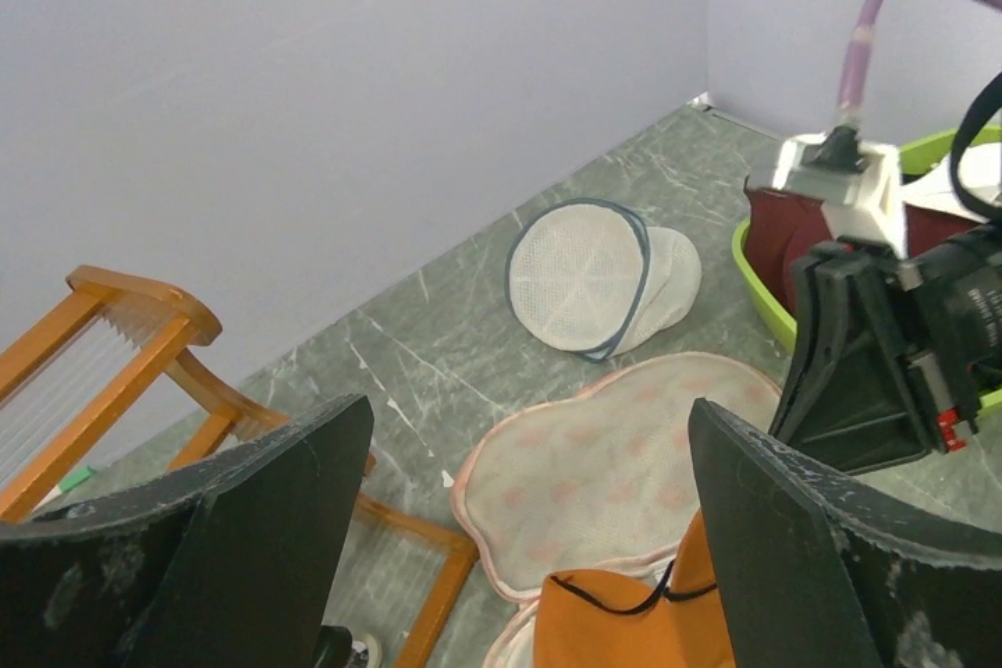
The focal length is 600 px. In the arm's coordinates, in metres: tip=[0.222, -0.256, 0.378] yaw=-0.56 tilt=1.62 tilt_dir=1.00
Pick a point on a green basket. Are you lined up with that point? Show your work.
Green basket: pixel (999, 397)
Where the gripper would land, going straight down: below the picture
Gap right in the picture ≈ 0.284 m
Gap up in the picture ≈ 0.176 m
Picture right, in the arm's axes = (cos(yaw), sin(yaw)) = (cos(-0.56), sin(-0.56)) = (0.847, -0.531)
Picture up, in the arm's axes = (-sin(yaw), cos(yaw)) = (0.531, 0.847)
Move = gap right * picture right + gap up * picture up = 0.284 * (0.847, -0.531) + 0.176 * (0.531, 0.847) = (0.334, -0.002) m
New position = tip + move = (0.222, -0.256) + (0.334, -0.002) = (0.556, -0.258) m
Distance to move = sqrt(0.334^2 + (-0.002)^2) = 0.334 m
Lined up (within 0.02 m)? 0.334 >= 0.02, so no
